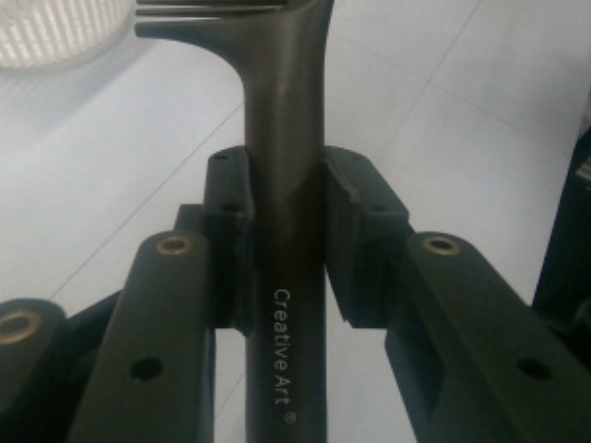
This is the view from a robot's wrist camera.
sensor-to-spot at (366, 113) distance: 285 mm
the spot at (321, 28) to the spot at (366, 113) dist: 196 mm
depth reading for the spot at (53, 63): 255 mm
deeper of the spot at (271, 420) and the spot at (41, 296): the spot at (41, 296)
the spot at (41, 67) vs the spot at (350, 362) nearer: the spot at (350, 362)
the spot at (41, 296) to the spot at (53, 63) dist: 157 mm
